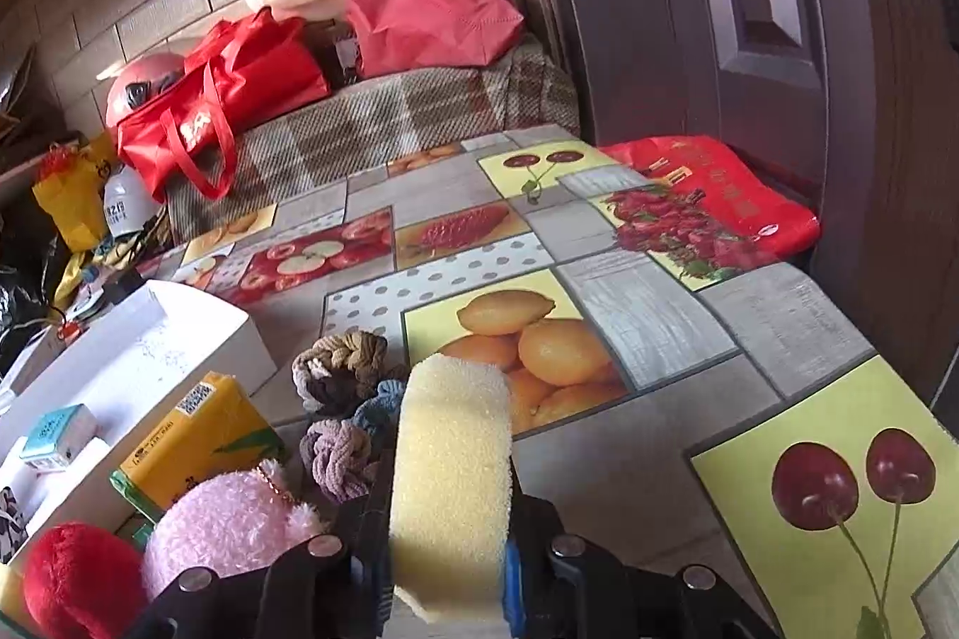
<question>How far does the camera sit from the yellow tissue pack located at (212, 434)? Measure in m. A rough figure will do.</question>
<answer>Looks like 0.16 meters.</answer>
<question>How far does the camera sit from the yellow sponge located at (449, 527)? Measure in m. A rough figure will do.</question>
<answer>Looks like 0.09 meters.</answer>
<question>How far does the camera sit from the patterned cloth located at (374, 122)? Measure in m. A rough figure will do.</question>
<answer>Looks like 0.61 meters.</answer>
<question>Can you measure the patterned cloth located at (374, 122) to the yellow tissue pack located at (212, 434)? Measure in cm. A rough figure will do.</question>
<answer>That's roughly 59 centimeters.</answer>
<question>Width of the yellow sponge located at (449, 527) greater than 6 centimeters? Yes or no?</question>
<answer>No</answer>
